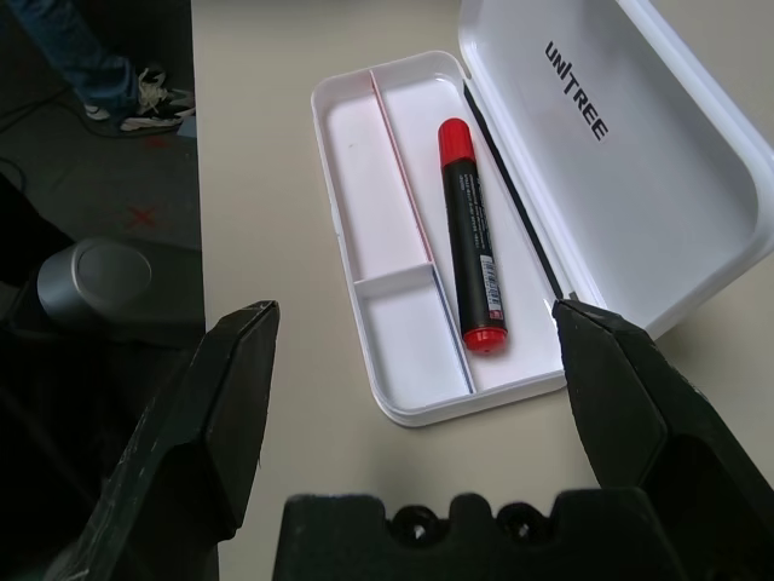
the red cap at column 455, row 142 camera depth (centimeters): 23.5
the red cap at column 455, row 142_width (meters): 0.016
